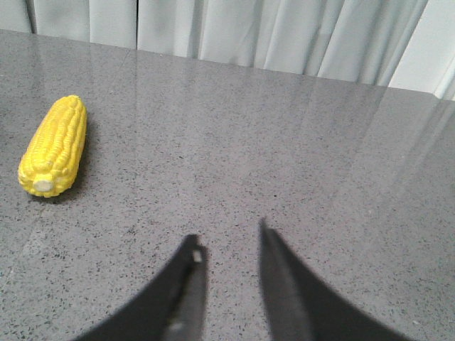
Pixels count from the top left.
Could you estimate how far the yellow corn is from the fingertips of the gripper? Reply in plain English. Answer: 0.264 m, roughly.
